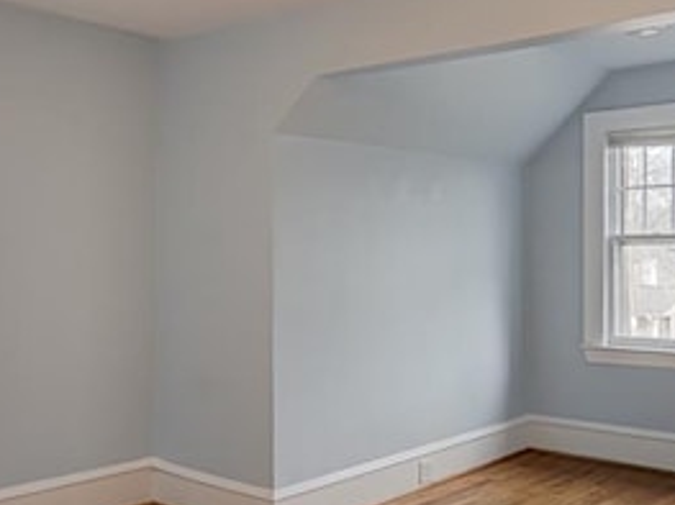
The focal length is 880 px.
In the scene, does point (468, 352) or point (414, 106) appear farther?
point (468, 352)

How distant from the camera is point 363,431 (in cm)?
478

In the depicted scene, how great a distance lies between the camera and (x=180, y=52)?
15.3 ft

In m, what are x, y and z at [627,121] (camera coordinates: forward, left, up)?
(5.80, -1.89, 0.86)

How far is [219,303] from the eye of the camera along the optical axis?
448 centimetres

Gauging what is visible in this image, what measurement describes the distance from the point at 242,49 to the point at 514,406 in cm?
318

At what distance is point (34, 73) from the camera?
13.8 feet

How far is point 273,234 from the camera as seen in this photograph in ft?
14.0

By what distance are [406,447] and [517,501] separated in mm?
671

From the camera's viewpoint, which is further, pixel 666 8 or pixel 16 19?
pixel 16 19

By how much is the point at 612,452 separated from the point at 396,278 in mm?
2053

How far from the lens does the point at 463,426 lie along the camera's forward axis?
5563 mm

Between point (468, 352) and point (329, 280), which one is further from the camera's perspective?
point (468, 352)

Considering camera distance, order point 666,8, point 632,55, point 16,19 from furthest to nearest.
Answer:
point 632,55, point 16,19, point 666,8

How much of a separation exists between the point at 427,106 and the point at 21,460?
110 inches

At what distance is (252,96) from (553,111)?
236 cm

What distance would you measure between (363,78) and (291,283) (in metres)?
1.07

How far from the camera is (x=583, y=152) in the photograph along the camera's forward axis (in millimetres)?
6013

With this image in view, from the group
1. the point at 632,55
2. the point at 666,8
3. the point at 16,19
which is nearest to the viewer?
the point at 666,8

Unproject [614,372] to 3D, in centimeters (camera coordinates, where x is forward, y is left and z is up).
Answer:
(588, -182, -79)

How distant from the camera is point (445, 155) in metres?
5.39

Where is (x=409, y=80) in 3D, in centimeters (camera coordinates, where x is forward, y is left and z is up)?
(457, -37, 90)

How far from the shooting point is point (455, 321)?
5505 mm
